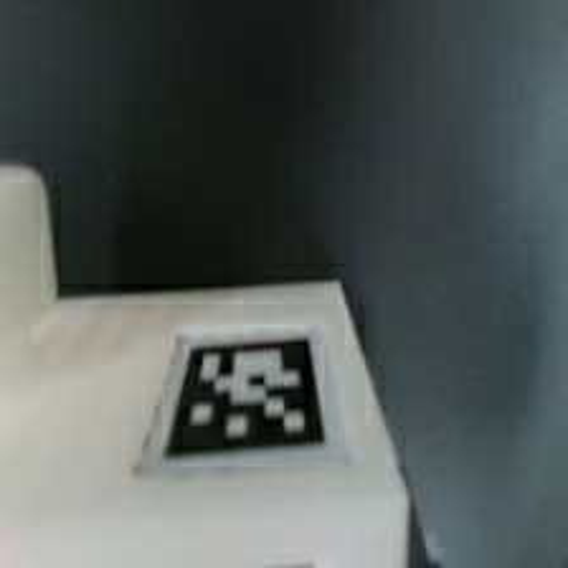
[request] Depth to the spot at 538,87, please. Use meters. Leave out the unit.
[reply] 0.080
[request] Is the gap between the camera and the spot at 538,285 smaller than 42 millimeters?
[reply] no
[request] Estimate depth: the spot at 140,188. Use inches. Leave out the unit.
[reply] 3.1
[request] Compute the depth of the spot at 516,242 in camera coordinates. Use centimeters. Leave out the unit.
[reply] 8.5
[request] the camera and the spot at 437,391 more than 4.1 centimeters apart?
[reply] yes
